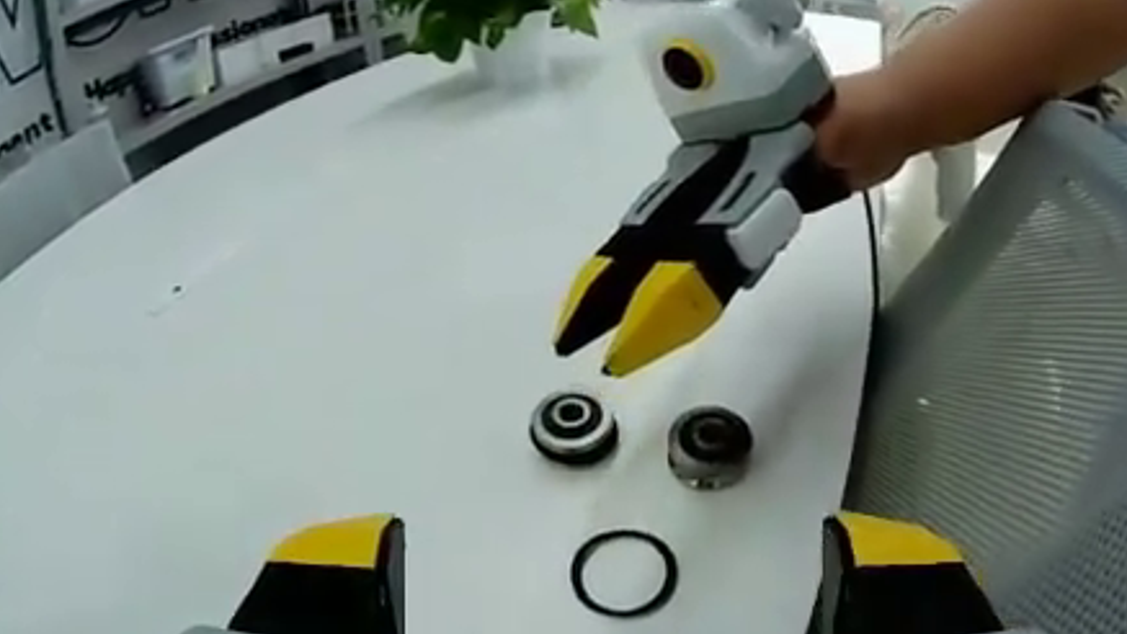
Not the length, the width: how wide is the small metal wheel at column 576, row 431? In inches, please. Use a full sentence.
From the image, the width of the small metal wheel at column 576, row 431 is estimated at 1.7 in.
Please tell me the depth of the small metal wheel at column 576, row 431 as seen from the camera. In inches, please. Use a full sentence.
The camera is separated from the small metal wheel at column 576, row 431 by 10.2 in.
